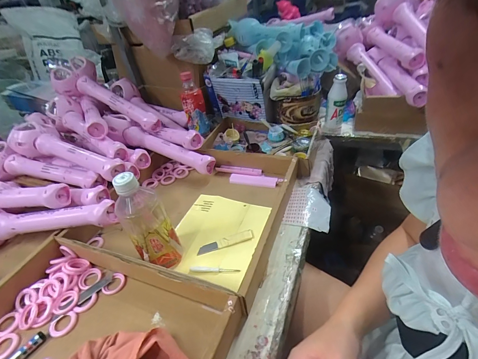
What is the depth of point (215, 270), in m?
0.430
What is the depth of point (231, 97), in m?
0.727
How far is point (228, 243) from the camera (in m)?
0.469
